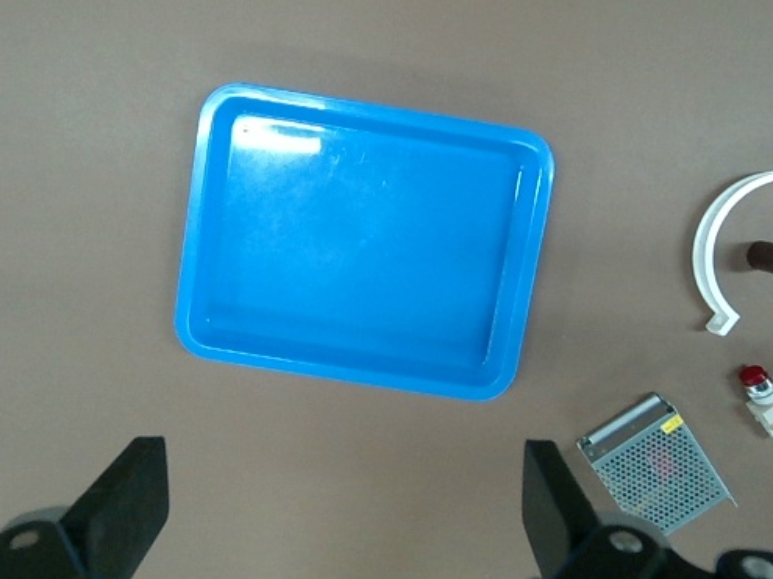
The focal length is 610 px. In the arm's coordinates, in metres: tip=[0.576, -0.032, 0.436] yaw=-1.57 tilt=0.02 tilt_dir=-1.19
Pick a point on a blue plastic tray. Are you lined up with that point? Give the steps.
Blue plastic tray: pixel (363, 237)
Where the gripper would land: (365, 271)
Gap right in the image ≈ -0.002 m
Gap up in the image ≈ 0.033 m
Image right, in the arm's axes = (cos(yaw), sin(yaw)) = (cos(-1.57), sin(-1.57)) = (0.001, -1.000)
Image up, in the arm's axes = (-sin(yaw), cos(yaw)) = (1.000, 0.001)
Move = gap right · image right + gap up · image up = -0.002 · (0.001, -1.000) + 0.033 · (1.000, 0.001) = (0.033, 0.002) m
Target = tip + move = (0.576, -0.032) + (0.033, 0.002) = (0.609, -0.030) m
Length of the move = √(0.033² + 0.002²) = 0.033 m
Lined up (within 0.02 m)? 0.033 ≥ 0.02, so no
